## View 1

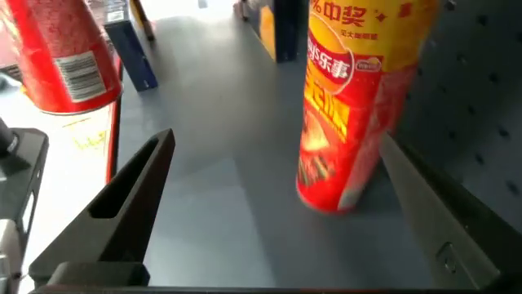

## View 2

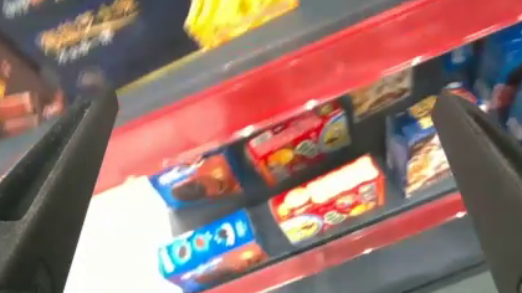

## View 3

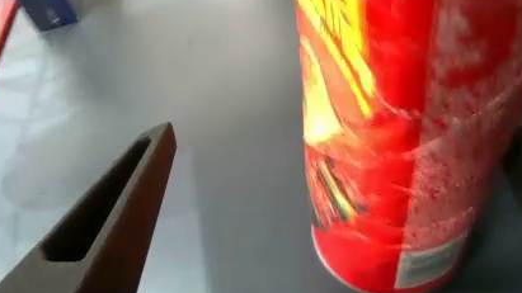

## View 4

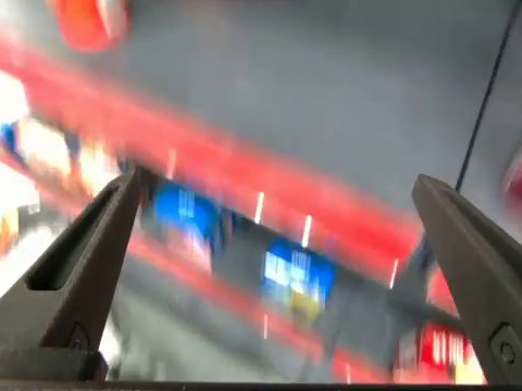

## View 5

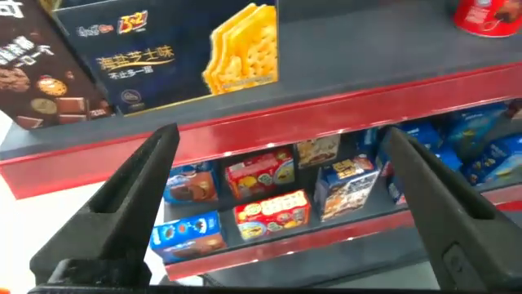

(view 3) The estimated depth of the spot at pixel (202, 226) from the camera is 22.4cm.
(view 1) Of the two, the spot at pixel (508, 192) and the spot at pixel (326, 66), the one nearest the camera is the spot at pixel (326, 66).
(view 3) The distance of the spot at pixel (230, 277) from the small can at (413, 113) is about 14.2cm.
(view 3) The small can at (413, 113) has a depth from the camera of 8.8cm.
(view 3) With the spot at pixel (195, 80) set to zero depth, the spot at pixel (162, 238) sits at -7.7cm.
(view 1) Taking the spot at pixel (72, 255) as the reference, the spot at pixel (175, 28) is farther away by 49.2cm.
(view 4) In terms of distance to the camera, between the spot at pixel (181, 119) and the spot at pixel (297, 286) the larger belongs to the spot at pixel (297, 286).
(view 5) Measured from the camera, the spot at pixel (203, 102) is 25.7cm away.
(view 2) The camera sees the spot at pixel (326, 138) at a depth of 60.9cm.
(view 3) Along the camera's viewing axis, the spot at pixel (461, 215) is 12.0cm out.
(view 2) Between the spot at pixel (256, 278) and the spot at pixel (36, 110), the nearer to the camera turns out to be the spot at pixel (36, 110).
